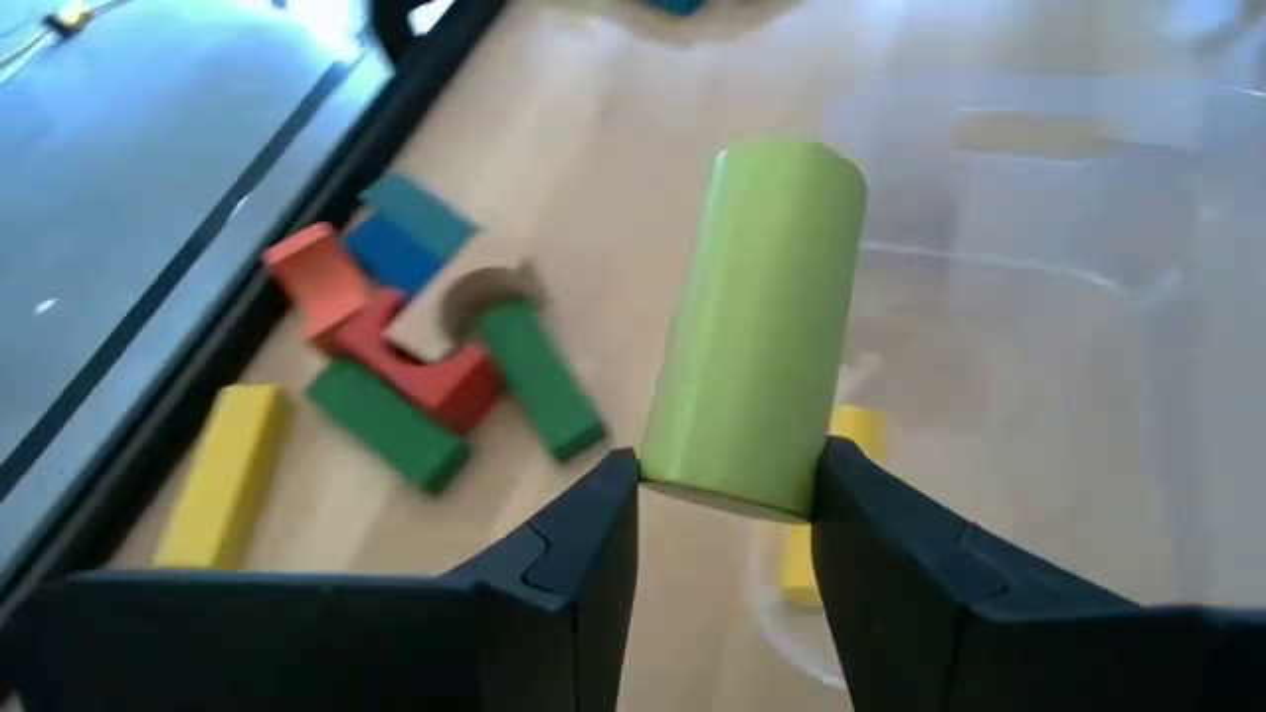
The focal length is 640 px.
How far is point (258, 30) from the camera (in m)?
2.129
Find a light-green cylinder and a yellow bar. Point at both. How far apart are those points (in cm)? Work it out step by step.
Light-green cylinder: at (748, 372), depth ≈ 9.7 cm
Yellow bar: at (204, 542), depth ≈ 24.0 cm
Offset in the image plane ≈ 19.3 cm
Depth offset = 24.0 - 9.7 = 14.3 cm
Straight-line distance = sqrt(offset in the image plane^2 + depth offset^2) = sqrt(19.3^2 + 14.3^2) = 24.0 cm
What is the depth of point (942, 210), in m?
0.289
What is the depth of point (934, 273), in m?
0.273
